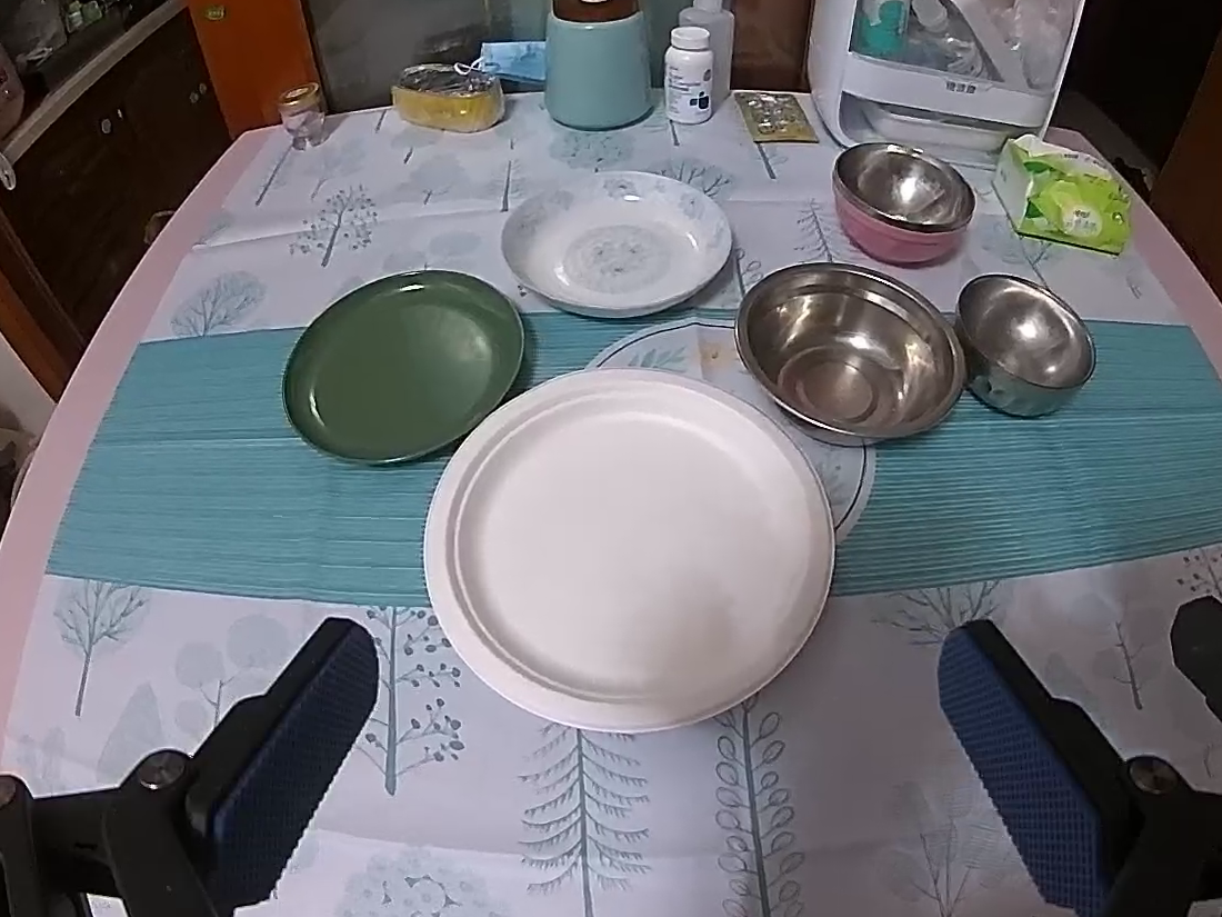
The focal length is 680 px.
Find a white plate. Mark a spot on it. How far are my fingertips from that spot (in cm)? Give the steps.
Where the fingertips would meet: pixel (649, 612), depth ≈ 13.1 cm
White plate: pixel (628, 551), depth ≈ 38.4 cm
Ahead = object depth - fingertip depth = 38.4 - 13.1 = 25.3 cm
Right of the fingertips ≈ -1.3 cm
Down from the fingertips ≈ 3.2 cm
Total distance = √(ahead² + right² + down²) = √(25.3² + (-1.3)² + 3.2²) = 25.5 cm
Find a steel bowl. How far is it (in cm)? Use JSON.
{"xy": [1029, 350], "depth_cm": 44.1}
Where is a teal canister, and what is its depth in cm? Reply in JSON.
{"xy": [597, 45], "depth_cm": 58.7}
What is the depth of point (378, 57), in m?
0.699
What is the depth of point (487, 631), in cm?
34.0
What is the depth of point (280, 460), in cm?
41.5
